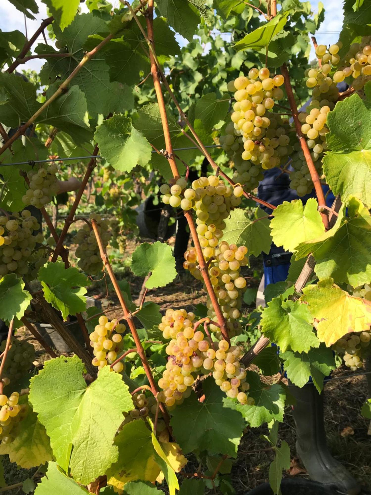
- Can you estimate how wide the bunch of white grapes near (197, 361) actually is? In inches, please.
- 4 inches.
- Before I do anything, I need to know how wide the grape leaf near (79, 415) is. In inches, please.
- 5 inches.
- Tell me how long the grape stem near (128, 317) is, end to end. In inches, please.
- 10 inches.
- Before I go further, how long is the bunch of white grapes near (197, 361)? In inches, please.
- 5 inches.
- In the actual world, the grape leaf near (79, 415) is how far from the grape stem near (128, 317)? In inches, please.
- 5 inches.
- At what distance from the camera does the bunch of white grapes near (197, 361) appear? In inches, please.
- 26 inches.
- How far does the camera sit from the grape leaf near (79, 415)? In inches, please.
- 26 inches.
